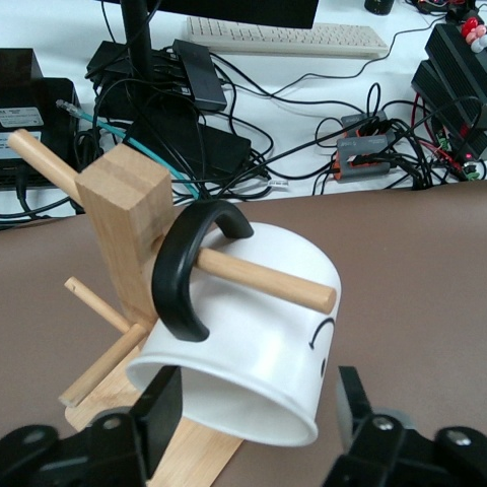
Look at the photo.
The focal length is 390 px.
Is the cup at (254, 374) less than 3cm away from the gripper tips or not?

yep

